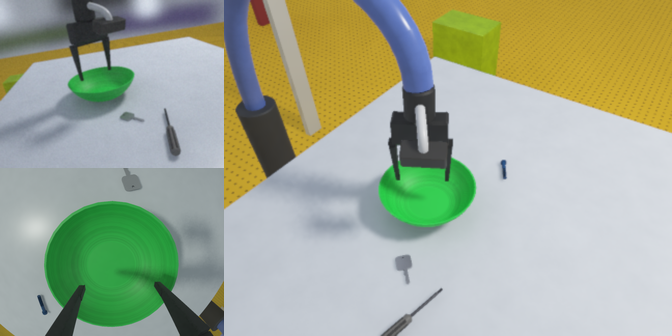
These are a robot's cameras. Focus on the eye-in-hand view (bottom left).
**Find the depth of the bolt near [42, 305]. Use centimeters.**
Maybe 18.5 centimeters.

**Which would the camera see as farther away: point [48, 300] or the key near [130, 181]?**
Point [48, 300].

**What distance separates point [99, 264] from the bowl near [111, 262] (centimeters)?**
Roughly 1.8 centimeters.

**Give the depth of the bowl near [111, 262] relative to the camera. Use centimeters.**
The camera is 17.2 centimeters from the bowl near [111, 262].

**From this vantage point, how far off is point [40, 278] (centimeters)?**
About 18.0 centimeters.

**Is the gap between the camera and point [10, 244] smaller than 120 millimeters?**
no

